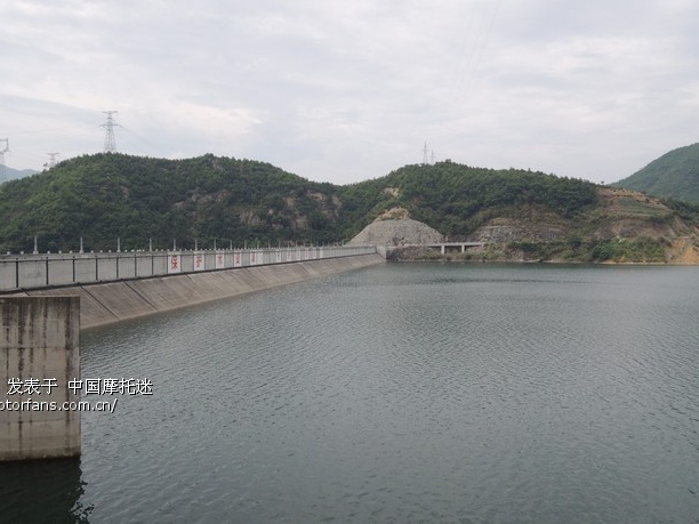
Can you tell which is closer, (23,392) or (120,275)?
(23,392)

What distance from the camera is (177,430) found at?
19437 mm

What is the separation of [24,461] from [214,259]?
50.4 meters

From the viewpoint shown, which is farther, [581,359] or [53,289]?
[53,289]

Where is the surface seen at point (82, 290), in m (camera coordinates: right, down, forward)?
(-17.91, 1.92, 41.58)

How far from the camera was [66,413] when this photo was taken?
16.5 m

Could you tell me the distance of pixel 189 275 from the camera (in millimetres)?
58532

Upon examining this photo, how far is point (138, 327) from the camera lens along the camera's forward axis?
1530 inches

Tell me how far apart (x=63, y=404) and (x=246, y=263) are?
59.7m

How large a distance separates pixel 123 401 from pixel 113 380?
2935mm

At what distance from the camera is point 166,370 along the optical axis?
27.2 meters

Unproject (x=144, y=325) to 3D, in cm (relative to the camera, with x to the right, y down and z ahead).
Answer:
(-1305, 408, 3947)

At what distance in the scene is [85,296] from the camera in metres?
41.2

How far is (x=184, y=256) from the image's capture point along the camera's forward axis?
59304 mm

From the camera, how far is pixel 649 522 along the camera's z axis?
1425cm

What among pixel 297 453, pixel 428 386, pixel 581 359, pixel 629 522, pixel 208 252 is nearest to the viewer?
pixel 629 522

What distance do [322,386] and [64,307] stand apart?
11.8 meters

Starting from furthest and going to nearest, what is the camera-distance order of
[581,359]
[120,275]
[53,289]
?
[120,275]
[53,289]
[581,359]

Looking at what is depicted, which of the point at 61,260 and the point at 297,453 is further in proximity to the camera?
the point at 61,260

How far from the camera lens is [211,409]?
2182 centimetres

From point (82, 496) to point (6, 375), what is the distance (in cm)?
402

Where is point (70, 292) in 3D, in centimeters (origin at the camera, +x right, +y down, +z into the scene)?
(-1771, 196, 3924)

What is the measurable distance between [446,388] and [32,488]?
51.4ft
